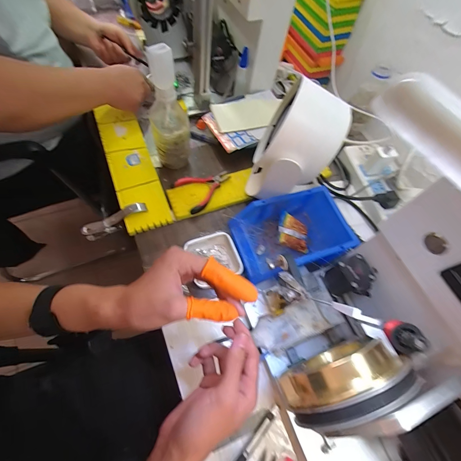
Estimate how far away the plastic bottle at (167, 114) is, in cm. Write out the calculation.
Edge pixels: (152, 45), (179, 169)
True span across the view ≈ 22.2 cm
Apparent span = √((179 - 152)² + (169 - 45)²) = 127 px
Focal length ≈ 260 px
Distance from the camera = focal length · true span / apparent span = 260 · 22.2 / 127 = 45.4 cm
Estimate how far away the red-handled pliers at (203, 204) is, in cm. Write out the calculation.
Edge pixels: (173, 187), (229, 173)
True span across the view ≈ 11.4 cm
Apparent span = √((229 - 173)² + (187 - 173)²) = 58 px
Distance from the camera = focal length · true span / apparent span = 260 · 11.4 / 58 = 51.1 cm
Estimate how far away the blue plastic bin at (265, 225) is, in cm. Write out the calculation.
Edge pixels: (236, 248), (342, 216)
True span across the view ≈ 19.3 cm
Apparent span = √((342 - 236)² + (248 - 216)²) = 111 px
Distance from the camera = focal length · true span / apparent span = 260 · 19.3 / 111 = 45.2 cm
